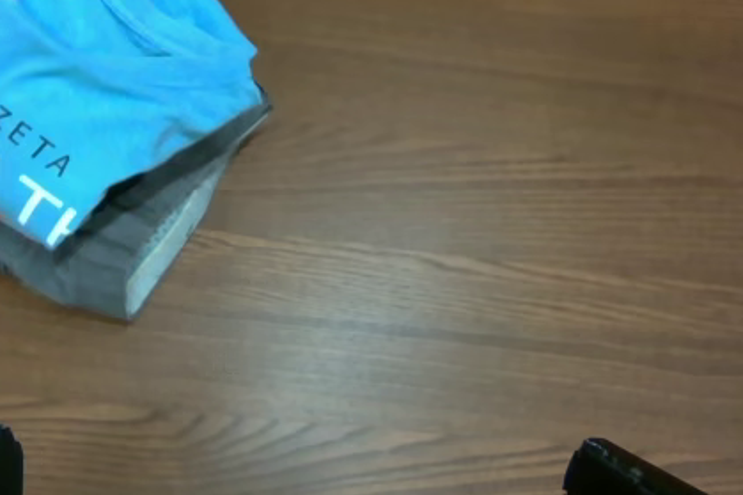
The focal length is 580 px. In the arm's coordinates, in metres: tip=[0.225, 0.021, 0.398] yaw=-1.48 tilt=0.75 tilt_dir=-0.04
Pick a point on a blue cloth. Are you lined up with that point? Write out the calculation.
Blue cloth: pixel (45, 82)
Spot straight below the gripper: (236, 429)
Gap right in the picture ≈ -0.132 m
Gap up in the picture ≈ 0.208 m
Picture right, in the arm's axes = (cos(yaw), sin(yaw)) = (cos(-1.48), sin(-1.48)) = (0.091, -0.996)
Picture up, in the arm's axes = (-sin(yaw), cos(yaw)) = (0.996, 0.091)
Move = gap right × picture right + gap up × picture up = -0.132 × (0.091, -0.996) + 0.208 × (0.996, 0.091) = (0.195, 0.150) m
Target = tip + move = (0.225, 0.021) + (0.195, 0.150) = (0.420, 0.171) m
Distance to move = √(0.195² + 0.150²) = 0.246 m
Lined up (within 0.02 m)? 0.246 ≥ 0.02, so no
